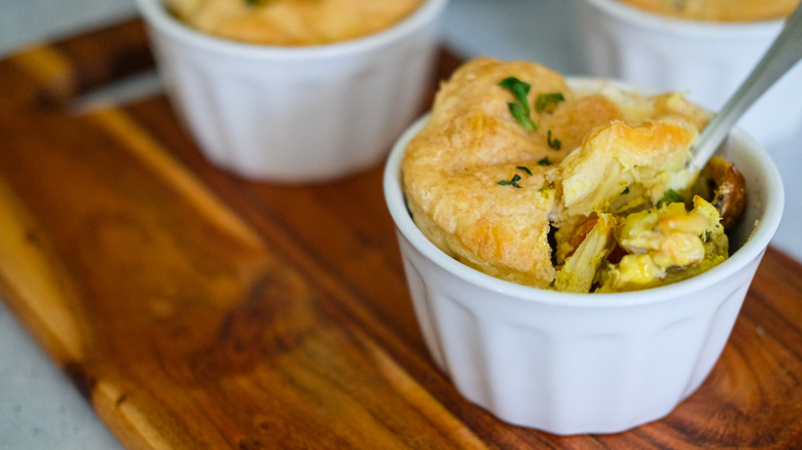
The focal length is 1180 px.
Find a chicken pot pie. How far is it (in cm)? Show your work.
Pixel: (566, 181)
Opposite edges: (408, 147), (735, 218)
Size in the image = sqrt((735 - 408)**2 + (218 - 147)**2) = 335 px
Physical size ~ 8.1 cm
Distance = focal length * physical size / size in the image = 1180 * 8.1 / 335 = 28.5 cm
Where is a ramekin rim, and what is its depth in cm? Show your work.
Pixel: (586, 299)
Opposite edges: (395, 225), (765, 247)
Size in the image = sqrt((765 - 395)**2 + (247 - 225)**2) = 371 px
Physical size ~ 8.6 cm
Distance = focal length * physical size / size in the image = 1180 * 8.6 / 371 = 27.4 cm
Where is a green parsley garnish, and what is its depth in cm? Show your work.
Pixel: (521, 102)
Opposite edges: (511, 77), (530, 130)
Size in the image = sqrt((530 - 511)**2 + (130 - 77)**2) = 56 px
Physical size ~ 1.5 cm
Distance = focal length * physical size / size in the image = 1180 * 1.5 / 56 = 31.6 cm
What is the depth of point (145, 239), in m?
0.379
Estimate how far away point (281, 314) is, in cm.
34.6
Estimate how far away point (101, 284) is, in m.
0.359
